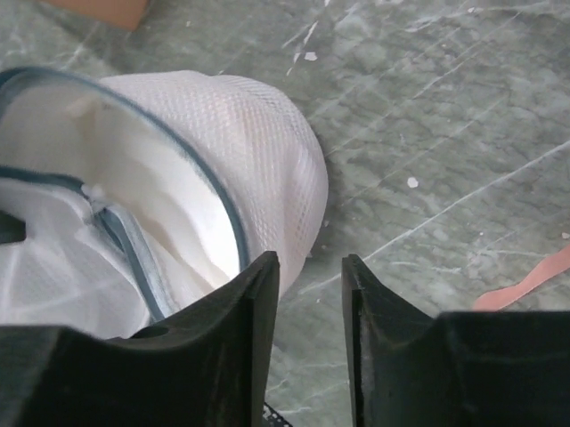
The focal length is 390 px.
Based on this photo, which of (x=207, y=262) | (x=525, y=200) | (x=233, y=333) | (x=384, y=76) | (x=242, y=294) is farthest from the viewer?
(x=384, y=76)

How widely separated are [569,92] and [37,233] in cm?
30.4

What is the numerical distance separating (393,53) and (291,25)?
0.248 ft

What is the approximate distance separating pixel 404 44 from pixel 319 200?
0.114 metres

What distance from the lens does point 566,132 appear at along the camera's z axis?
0.209 metres

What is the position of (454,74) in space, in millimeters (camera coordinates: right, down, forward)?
(106, -87, 230)

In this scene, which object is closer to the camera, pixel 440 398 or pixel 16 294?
pixel 440 398

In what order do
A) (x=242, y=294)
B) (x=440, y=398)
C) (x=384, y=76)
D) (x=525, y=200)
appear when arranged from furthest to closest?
(x=384, y=76) → (x=525, y=200) → (x=242, y=294) → (x=440, y=398)

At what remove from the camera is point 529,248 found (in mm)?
227

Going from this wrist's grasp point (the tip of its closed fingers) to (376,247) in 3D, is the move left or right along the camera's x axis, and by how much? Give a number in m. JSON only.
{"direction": "right", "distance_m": 0.055}

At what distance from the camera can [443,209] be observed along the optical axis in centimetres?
24.6

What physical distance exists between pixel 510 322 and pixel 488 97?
234 mm

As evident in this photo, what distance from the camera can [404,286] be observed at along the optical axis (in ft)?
0.871

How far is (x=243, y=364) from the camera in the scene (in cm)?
8.0

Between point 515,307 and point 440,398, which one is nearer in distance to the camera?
point 440,398

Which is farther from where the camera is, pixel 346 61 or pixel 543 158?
pixel 346 61

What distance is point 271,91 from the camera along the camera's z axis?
0.271 m

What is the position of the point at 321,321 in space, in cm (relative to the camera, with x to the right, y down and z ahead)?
(2.9, 8.4, 29.8)

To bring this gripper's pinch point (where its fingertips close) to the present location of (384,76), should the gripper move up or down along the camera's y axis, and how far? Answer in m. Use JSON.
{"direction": "up", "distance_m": 0.108}

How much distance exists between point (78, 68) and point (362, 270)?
1.144ft

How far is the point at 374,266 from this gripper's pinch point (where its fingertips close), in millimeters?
136

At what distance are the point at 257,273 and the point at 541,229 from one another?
0.650 feet

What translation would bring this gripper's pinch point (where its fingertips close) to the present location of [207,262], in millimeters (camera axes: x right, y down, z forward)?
(-49, 7, 54)

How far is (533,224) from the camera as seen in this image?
22.4 centimetres

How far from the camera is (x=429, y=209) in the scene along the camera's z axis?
25.0cm

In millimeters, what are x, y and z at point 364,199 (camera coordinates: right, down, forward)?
(56, -10, 268)

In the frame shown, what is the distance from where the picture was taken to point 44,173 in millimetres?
217
